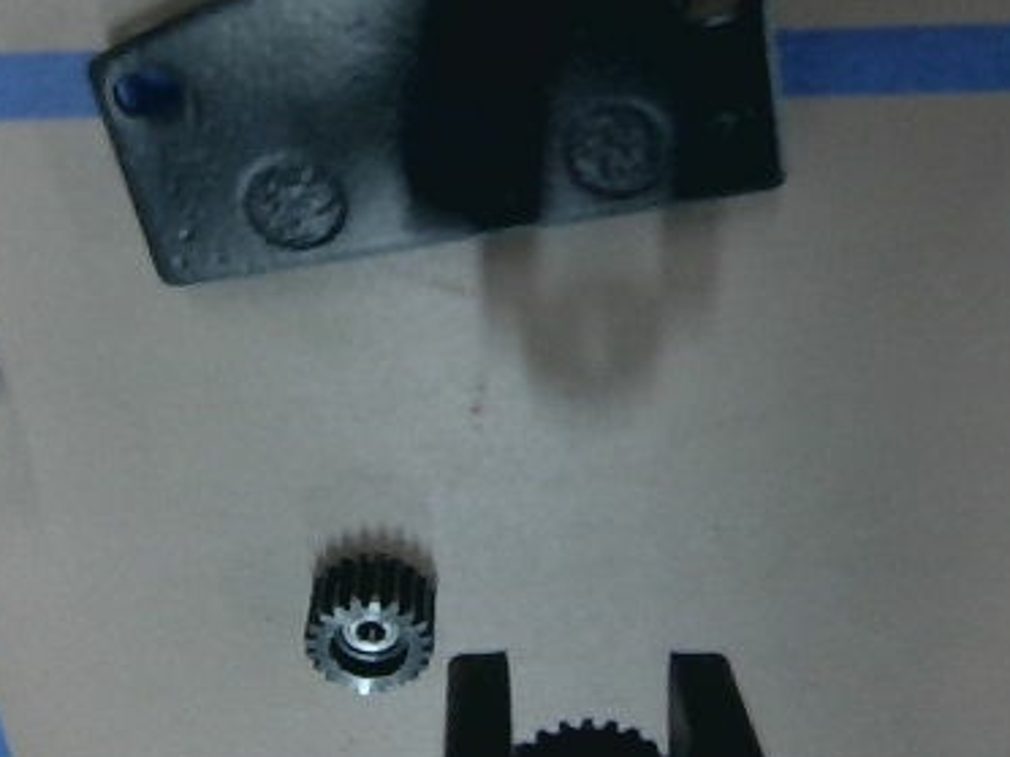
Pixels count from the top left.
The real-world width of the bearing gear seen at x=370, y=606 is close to 0.020 meters.
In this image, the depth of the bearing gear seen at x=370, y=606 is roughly 0.203 meters.
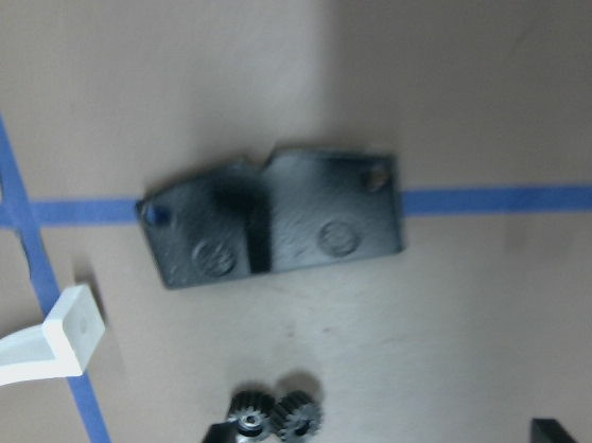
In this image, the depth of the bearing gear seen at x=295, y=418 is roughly 0.207 meters.
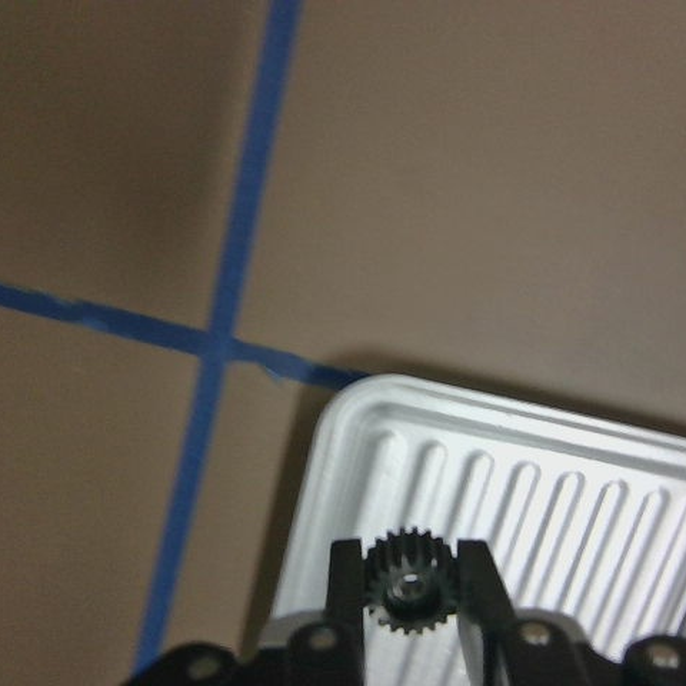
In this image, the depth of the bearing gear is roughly 0.143 meters.
